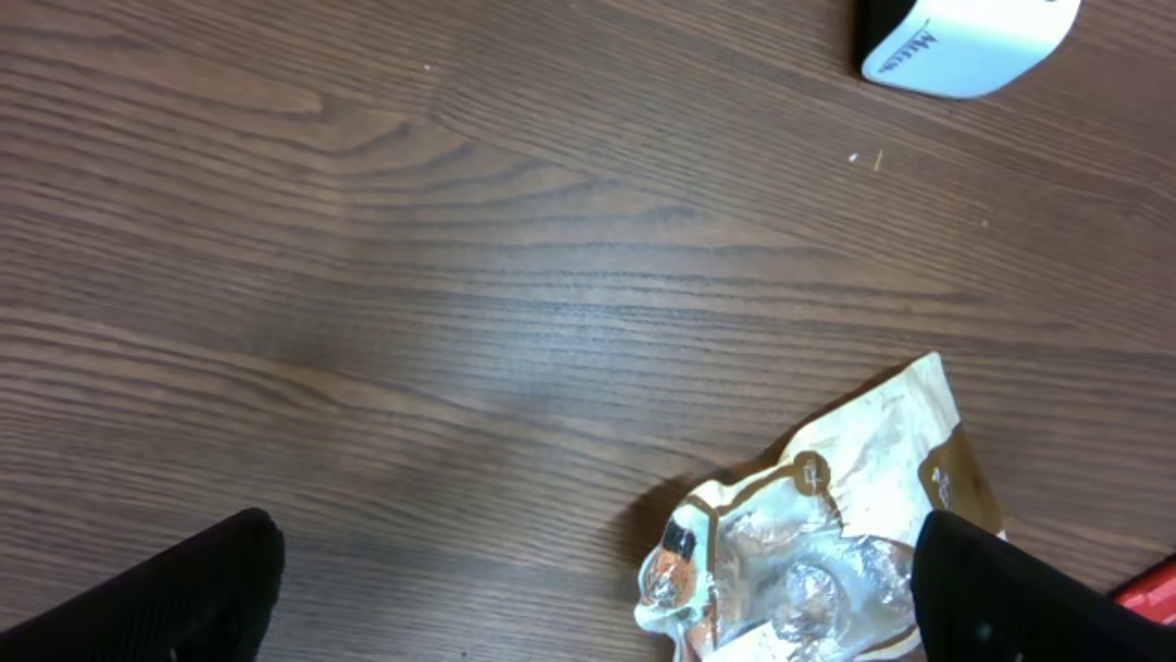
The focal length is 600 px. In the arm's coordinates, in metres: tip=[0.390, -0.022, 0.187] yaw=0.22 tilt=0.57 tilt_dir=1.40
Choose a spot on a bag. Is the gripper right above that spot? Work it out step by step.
Bag: at (829, 550)
Going straight down, the gripper lands at: (490, 427)
Offset right in the image: about 0.167 m
Offset up in the image: about -0.062 m
Image right, in the arm's axes = (cos(yaw), sin(yaw)) = (cos(0.22), sin(0.22)) = (0.976, 0.218)
Image up, in the arm's axes = (-sin(yaw), cos(yaw)) = (-0.218, 0.976)
Move = offset right * image right + offset up * image up = 0.167 * (0.976, 0.218) + (-0.062) * (-0.218, 0.976) = (0.177, -0.024) m
Goal = tip + move = (0.390, -0.022) + (0.177, -0.024) = (0.567, -0.046) m
Length of the move = sqrt(0.177^2 + (-0.024)^2) = 0.179 m
Lined up (within 0.02 m)? 0.179 >= 0.02, so no
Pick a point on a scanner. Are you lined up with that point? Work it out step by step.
Scanner: at (965, 37)
Going straight down, the gripper lands at: (490, 427)
Offset right in the image: about 0.226 m
Offset up in the image: about 0.195 m
Image right, in the arm's axes = (cos(yaw), sin(yaw)) = (cos(0.22), sin(0.22)) = (0.976, 0.218)
Image up, in the arm's axes = (-sin(yaw), cos(yaw)) = (-0.218, 0.976)
Move = offset right * image right + offset up * image up = 0.226 * (0.976, 0.218) + 0.195 * (-0.218, 0.976) = (0.178, 0.240) m
Goal = tip + move = (0.390, -0.022) + (0.178, 0.240) = (0.568, 0.218) m
Length of the move = sqrt(0.178^2 + 0.240^2) = 0.299 m
Lined up (within 0.02 m)? 0.299 >= 0.02, so no
